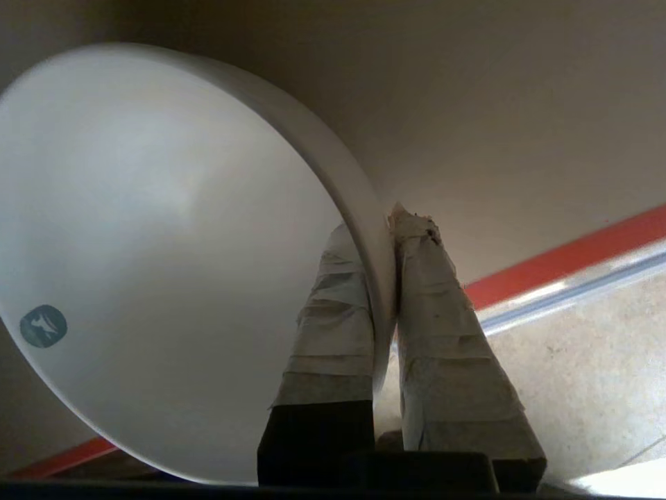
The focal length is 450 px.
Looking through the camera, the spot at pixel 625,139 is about 117mm away.
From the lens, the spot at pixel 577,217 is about 127mm away.
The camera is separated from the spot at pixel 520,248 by 136mm.
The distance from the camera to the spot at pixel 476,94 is 127mm.
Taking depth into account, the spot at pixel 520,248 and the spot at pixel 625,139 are 41mm apart.
